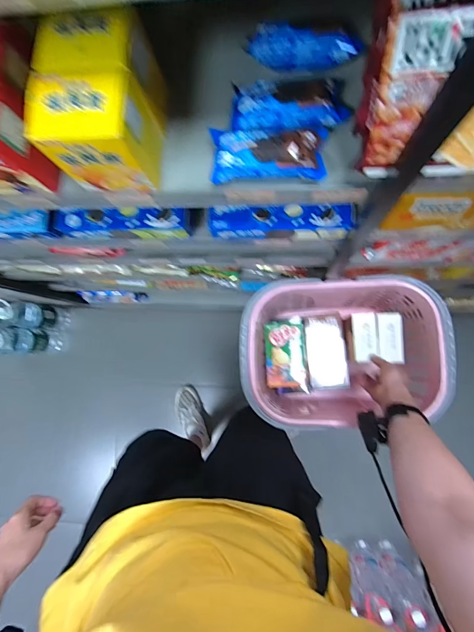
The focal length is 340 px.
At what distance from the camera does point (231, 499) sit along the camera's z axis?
1.496ft

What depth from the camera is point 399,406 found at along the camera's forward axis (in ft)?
1.890

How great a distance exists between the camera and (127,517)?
44.2 centimetres

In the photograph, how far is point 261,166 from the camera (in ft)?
1.150

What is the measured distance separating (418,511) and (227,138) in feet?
1.526

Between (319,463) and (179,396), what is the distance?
0.688 metres

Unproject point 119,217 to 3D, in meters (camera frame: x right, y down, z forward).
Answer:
(-0.185, -0.155, 0.535)

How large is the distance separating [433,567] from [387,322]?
0.531m

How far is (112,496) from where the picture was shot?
60.6 cm

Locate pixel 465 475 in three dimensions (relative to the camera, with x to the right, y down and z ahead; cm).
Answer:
(27.5, 19.2, 40.9)

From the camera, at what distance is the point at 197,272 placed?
0.876 metres

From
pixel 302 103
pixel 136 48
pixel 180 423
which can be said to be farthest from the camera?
pixel 180 423

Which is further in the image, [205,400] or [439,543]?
[205,400]

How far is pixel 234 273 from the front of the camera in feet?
2.854

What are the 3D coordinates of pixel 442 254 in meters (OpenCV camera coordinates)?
(0.380, -0.114, 0.630)

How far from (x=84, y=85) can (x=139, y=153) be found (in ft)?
0.224

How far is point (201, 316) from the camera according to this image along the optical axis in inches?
73.66

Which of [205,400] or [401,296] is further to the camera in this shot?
[205,400]

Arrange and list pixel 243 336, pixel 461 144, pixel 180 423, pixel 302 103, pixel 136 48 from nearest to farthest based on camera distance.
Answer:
pixel 461 144
pixel 136 48
pixel 302 103
pixel 243 336
pixel 180 423

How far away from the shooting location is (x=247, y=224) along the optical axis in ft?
1.681

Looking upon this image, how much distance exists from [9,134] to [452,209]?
1.656 ft

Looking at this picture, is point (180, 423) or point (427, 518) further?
point (180, 423)

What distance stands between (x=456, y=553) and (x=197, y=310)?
1618mm
